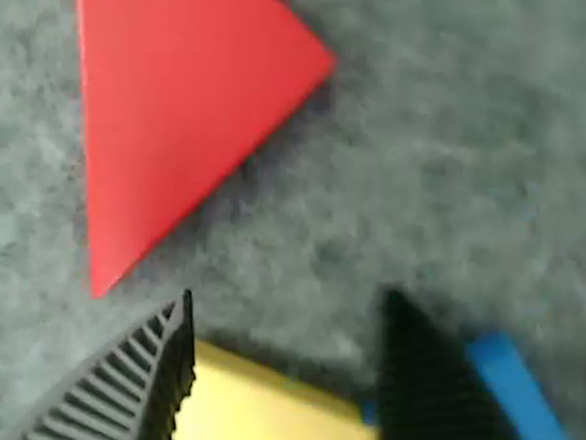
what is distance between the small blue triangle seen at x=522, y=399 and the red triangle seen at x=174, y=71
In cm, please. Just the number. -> 8.8
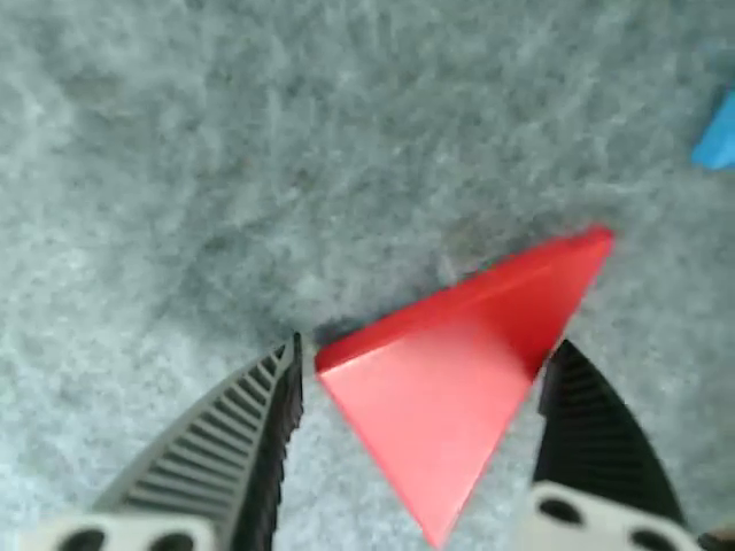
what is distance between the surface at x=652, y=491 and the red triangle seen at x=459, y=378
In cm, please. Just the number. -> 4.1
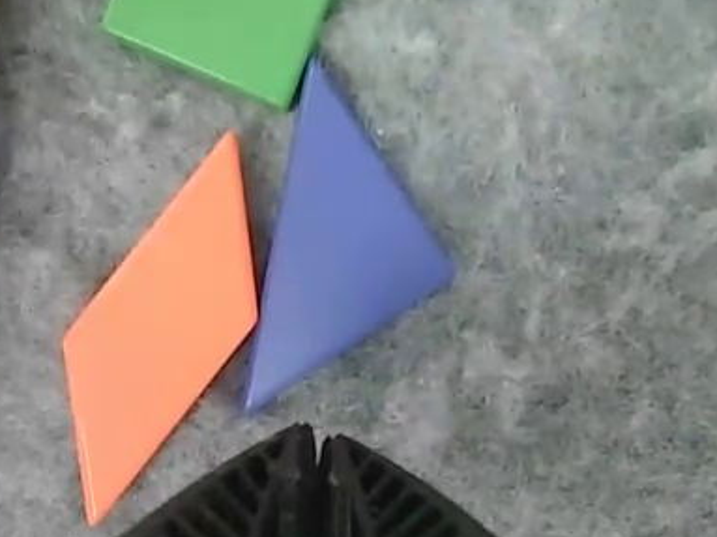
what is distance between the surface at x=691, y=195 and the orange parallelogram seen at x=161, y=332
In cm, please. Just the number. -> 10.7
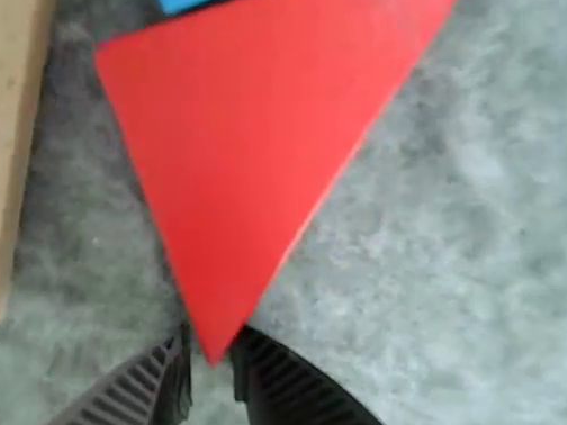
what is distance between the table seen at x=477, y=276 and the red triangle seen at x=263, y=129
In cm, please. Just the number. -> 5.9
